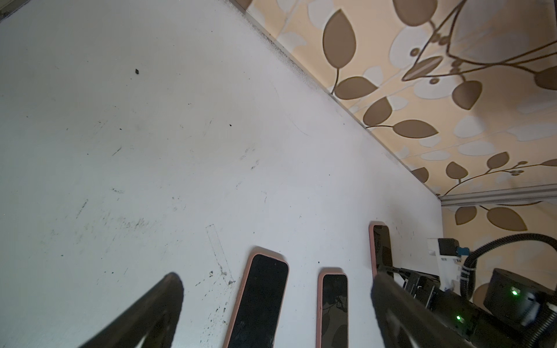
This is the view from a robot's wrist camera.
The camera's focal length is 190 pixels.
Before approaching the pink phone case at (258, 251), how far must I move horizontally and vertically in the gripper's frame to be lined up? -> Left by 0.029 m, then down by 0.156 m
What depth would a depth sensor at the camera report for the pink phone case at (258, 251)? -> 0.311 m
